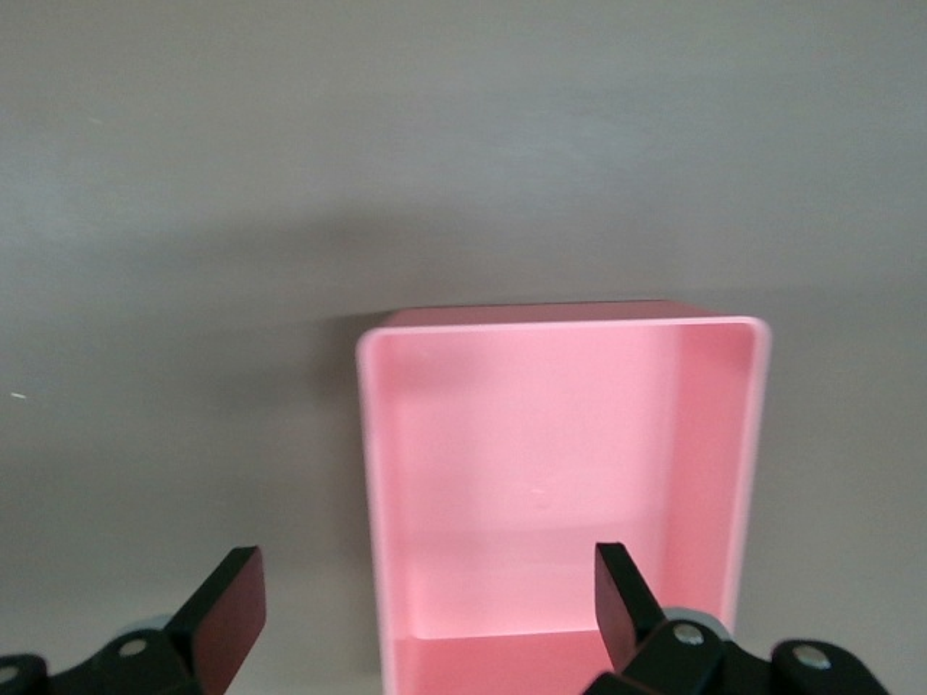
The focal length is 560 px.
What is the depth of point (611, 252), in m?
0.41
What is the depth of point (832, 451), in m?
0.47
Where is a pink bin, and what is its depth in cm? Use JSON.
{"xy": [536, 433], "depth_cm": 44.9}
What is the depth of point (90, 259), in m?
0.40
